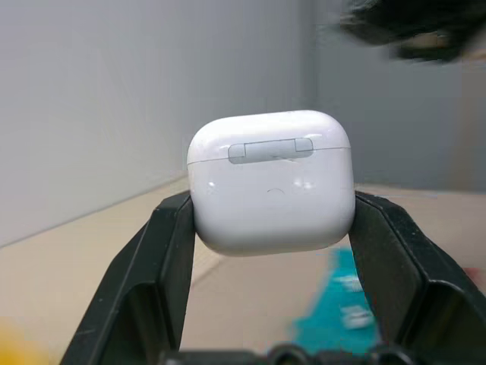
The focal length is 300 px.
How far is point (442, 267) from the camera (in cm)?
6.0
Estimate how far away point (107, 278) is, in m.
0.062
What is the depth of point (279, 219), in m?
0.087
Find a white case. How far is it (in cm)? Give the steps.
Location: (272, 189)
Edge pixels: (190, 190), (352, 176)
Apparent size = √((352 - 190)² + (190 - 176)²) = 163 px
True size ≈ 4.9 cm
Distance = focal length · true size / apparent size = 300 · 4.9 / 163 = 9.0 cm
